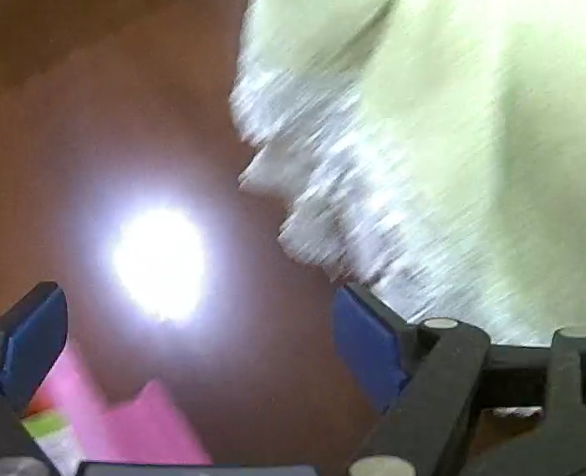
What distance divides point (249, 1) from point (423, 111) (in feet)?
2.636

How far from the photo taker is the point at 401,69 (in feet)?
0.841

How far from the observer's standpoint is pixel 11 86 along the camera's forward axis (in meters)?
0.926

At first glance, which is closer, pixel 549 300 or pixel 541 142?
pixel 541 142

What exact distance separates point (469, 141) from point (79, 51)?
87.7 centimetres

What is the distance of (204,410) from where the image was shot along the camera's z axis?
567 mm

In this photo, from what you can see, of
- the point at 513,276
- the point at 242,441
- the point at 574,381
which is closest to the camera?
the point at 574,381

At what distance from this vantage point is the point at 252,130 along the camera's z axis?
0.342m

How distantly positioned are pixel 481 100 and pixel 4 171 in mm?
752

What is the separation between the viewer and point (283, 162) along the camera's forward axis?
0.378 meters

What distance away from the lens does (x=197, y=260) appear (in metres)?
0.672

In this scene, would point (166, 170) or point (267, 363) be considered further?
point (166, 170)

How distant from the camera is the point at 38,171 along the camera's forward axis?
31.23 inches

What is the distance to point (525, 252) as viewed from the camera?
26.0 centimetres

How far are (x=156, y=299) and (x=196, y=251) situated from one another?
2.81 inches

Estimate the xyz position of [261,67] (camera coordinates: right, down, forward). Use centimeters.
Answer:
(-1.6, -8.7, 30.9)

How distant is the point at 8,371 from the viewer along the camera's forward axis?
92 mm

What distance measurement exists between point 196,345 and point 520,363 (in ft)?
1.766

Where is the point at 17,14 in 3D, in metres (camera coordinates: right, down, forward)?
(-0.539, -0.433, 1.076)

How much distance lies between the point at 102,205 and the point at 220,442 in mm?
344

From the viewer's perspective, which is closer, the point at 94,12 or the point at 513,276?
the point at 513,276

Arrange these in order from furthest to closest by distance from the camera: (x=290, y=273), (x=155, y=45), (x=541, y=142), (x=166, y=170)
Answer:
(x=155, y=45) > (x=166, y=170) > (x=290, y=273) > (x=541, y=142)

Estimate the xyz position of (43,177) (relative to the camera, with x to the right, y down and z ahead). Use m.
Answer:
(-0.335, -0.076, 0.783)
